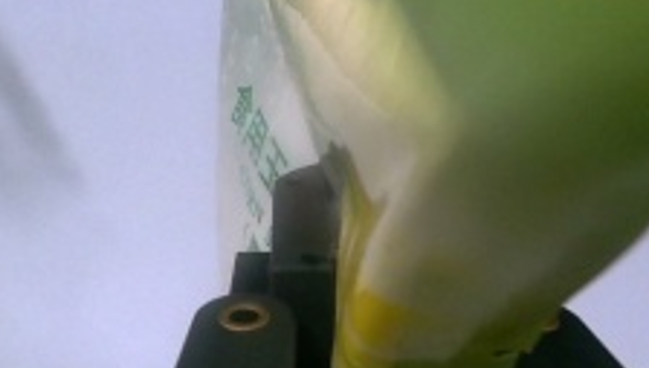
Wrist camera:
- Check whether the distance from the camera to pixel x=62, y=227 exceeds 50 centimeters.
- no
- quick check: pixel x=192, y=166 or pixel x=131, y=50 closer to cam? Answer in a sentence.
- That would be pixel x=192, y=166.
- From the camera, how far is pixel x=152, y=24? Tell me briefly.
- 54.5 centimeters.
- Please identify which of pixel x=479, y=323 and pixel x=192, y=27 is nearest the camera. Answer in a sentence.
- Pixel x=479, y=323 is nearer.
